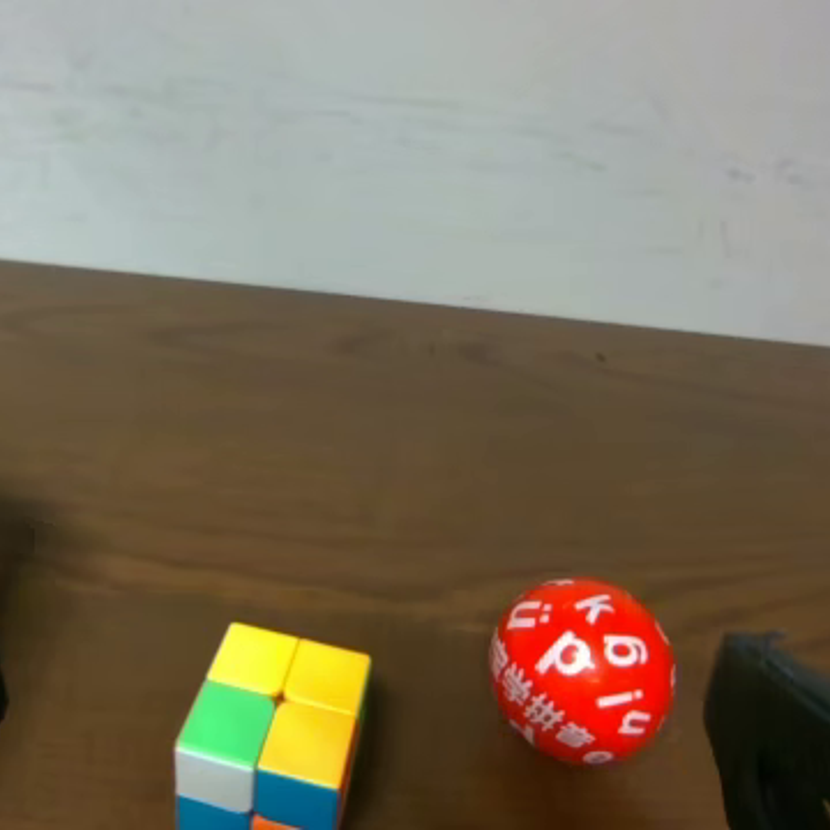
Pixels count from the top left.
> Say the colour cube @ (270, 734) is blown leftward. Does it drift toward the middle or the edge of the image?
the edge
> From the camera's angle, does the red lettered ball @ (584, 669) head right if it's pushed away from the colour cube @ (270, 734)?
yes
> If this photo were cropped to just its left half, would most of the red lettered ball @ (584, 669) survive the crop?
no
